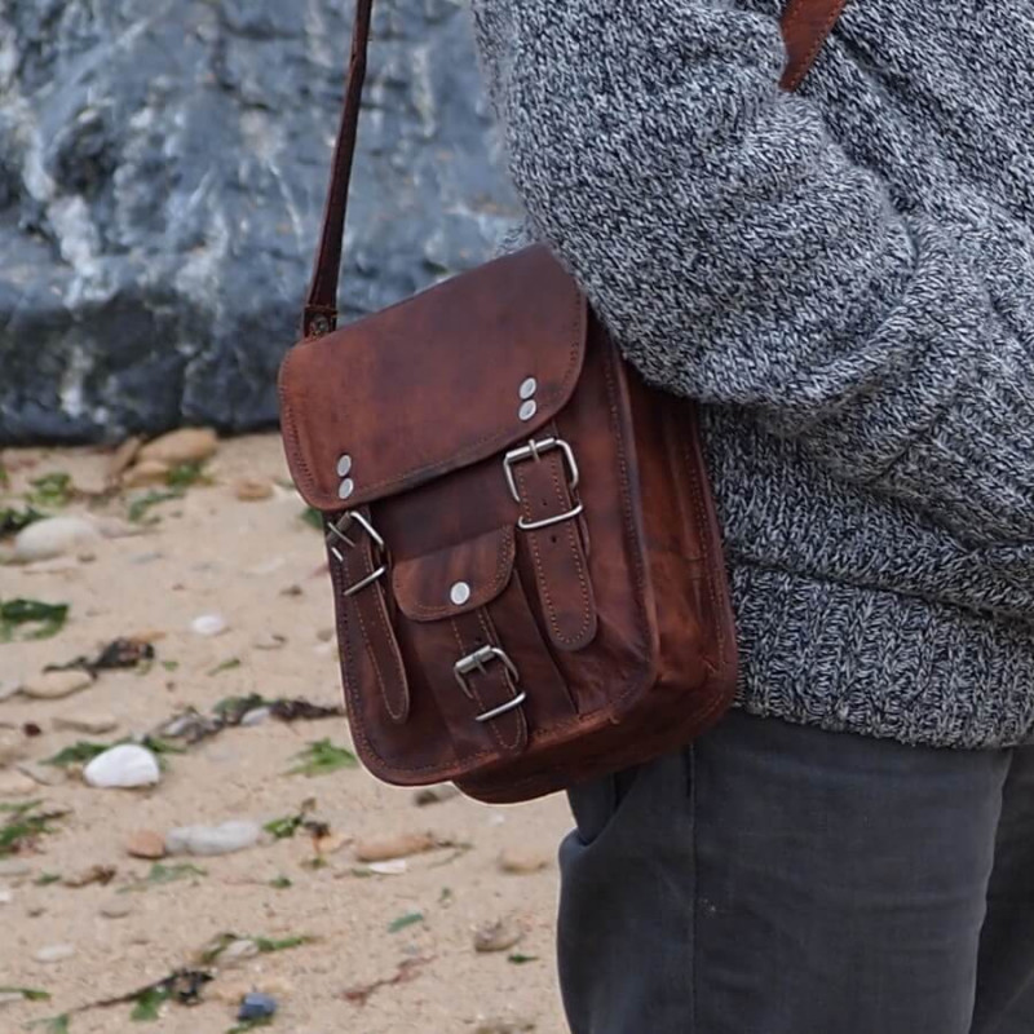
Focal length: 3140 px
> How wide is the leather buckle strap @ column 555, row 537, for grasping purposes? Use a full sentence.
Edge to edge, the leather buckle strap @ column 555, row 537 spans 0.03 metres.
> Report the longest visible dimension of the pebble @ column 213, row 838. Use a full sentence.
The physical length of the pebble @ column 213, row 838 comes to roughly 0.09 metres.
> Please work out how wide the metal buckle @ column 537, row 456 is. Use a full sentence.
The metal buckle @ column 537, row 456 is approximately 0.04 metres in width.
